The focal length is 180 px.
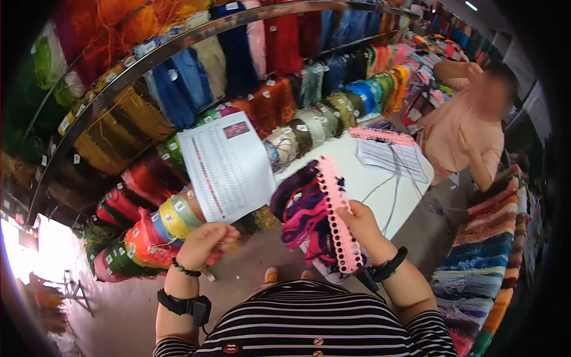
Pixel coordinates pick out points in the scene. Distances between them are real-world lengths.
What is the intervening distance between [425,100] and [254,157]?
205.0 centimetres

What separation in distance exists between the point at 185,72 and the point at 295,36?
12.74 inches

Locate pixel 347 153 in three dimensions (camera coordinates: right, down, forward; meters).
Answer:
(0.221, -0.088, 0.565)

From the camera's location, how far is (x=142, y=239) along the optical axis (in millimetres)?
378

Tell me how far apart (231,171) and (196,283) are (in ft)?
0.908

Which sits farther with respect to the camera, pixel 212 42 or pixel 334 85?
pixel 334 85

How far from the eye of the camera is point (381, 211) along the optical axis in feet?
1.617

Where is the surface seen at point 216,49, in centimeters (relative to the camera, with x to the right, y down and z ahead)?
(-14.3, -29.4, 31.8)

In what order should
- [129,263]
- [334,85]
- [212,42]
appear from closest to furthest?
[212,42] → [129,263] → [334,85]

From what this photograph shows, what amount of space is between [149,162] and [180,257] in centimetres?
33.1

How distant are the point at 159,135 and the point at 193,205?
0.219 metres

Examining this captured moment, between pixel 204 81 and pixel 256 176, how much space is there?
283mm

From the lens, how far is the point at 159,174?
0.487 metres

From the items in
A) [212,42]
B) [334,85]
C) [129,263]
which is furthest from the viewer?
[334,85]

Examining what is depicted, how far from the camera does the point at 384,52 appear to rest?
28.46 inches

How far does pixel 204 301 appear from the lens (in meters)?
0.270

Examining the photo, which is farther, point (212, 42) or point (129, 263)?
point (129, 263)

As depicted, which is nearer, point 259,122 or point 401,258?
point 401,258

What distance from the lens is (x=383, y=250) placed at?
318 millimetres

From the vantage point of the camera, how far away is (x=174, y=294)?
263 millimetres

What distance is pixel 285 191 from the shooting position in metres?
0.506

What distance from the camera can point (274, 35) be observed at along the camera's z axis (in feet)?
1.228

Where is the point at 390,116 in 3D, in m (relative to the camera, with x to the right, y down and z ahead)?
(1.309, -0.753, 1.774)
